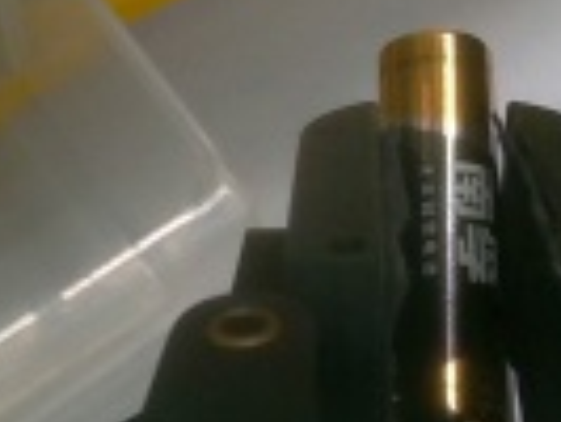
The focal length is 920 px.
- How far away from the viewer does the point at (331, 48) sit? Reply in plain English.
- I'd say 0.26 m.
- How far off is the point at (204, 40) from the point at (31, 217)? Reply in plain English.
- 0.07 m
- Let me know the depth of the point at (90, 301). Reply in plain English.
- The camera is 0.23 m from the point at (90, 301).
- If you measured straight from the point at (331, 48) to the point at (90, 301) with a ruler, what would you get? Reply in plain English.
- Looks like 0.10 m.
- Is it the point at (293, 44) or the point at (432, 137) that's closer to the camera? Reply in plain English.
- The point at (432, 137) is nearer.
- How much distance lies between the point at (432, 137) and the point at (293, 44), point to point? Reply in plain English.
- About 0.18 m, straight-line.
- How far away from the viewer does the point at (31, 217) sit? Reply in plain English.
- It's 0.23 m away.
